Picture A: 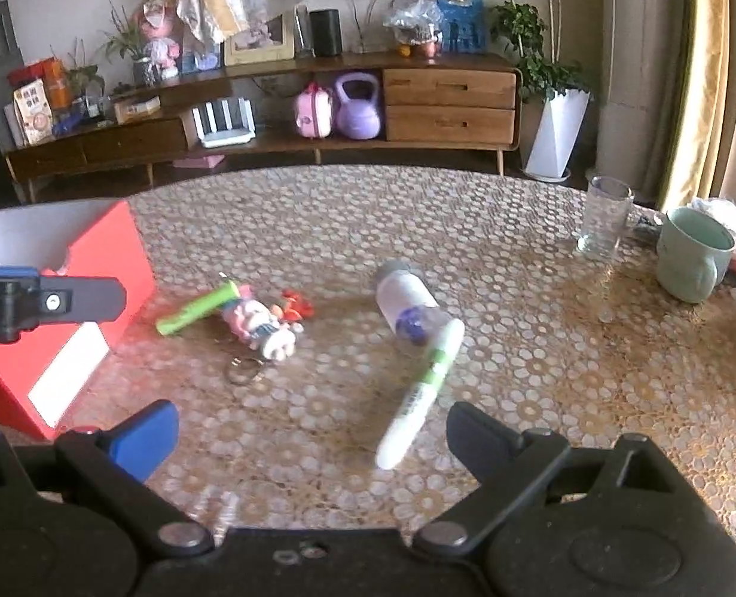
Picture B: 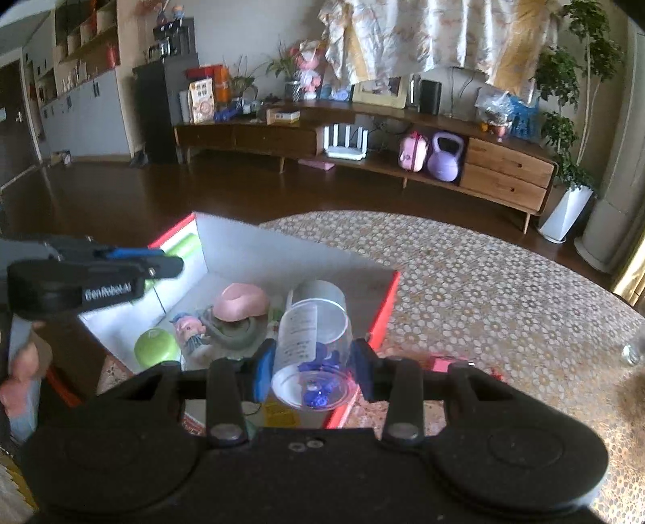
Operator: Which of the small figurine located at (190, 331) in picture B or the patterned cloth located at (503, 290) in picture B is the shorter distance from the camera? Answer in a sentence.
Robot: Out of the small figurine located at (190, 331) in picture B and the patterned cloth located at (503, 290) in picture B, closest to the camera is the small figurine.
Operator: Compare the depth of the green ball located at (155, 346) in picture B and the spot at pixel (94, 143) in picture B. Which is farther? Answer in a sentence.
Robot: Of the green ball located at (155, 346) in picture B and the spot at pixel (94, 143) in picture B, the one sitting further away is the spot at pixel (94, 143) in picture B.
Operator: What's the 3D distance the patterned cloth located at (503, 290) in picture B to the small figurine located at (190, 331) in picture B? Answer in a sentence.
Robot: The patterned cloth located at (503, 290) in picture B and the small figurine located at (190, 331) in picture B sit about 460 millimetres from each other.
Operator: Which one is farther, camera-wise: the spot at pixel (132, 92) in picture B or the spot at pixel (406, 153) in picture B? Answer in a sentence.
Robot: As for the spot at pixel (132, 92) in picture B and the spot at pixel (406, 153) in picture B, the farther away is the spot at pixel (132, 92) in picture B.
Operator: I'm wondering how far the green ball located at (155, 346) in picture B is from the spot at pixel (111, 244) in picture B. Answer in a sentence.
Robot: The direct distance between the spot at pixel (111, 244) in picture B and the green ball located at (155, 346) in picture B works out to 1573 millimetres.
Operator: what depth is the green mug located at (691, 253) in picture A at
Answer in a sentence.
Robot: Along the camera's viewing axis, the green mug located at (691, 253) in picture A is 347 millimetres out.
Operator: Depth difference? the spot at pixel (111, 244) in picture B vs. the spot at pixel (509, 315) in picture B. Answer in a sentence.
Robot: The depth of the spot at pixel (111, 244) in picture B exceeds that of the spot at pixel (509, 315) in picture B by 1041 millimetres.
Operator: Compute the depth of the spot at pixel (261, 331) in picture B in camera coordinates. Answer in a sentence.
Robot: Measured from the camera, the spot at pixel (261, 331) in picture B is 357 millimetres away.
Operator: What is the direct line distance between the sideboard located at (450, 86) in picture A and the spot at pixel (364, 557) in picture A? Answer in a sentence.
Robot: The vector from the sideboard located at (450, 86) in picture A to the spot at pixel (364, 557) in picture A has a length of 1690 millimetres.
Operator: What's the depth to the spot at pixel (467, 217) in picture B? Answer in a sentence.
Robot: The depth of the spot at pixel (467, 217) in picture B is 1528 millimetres.
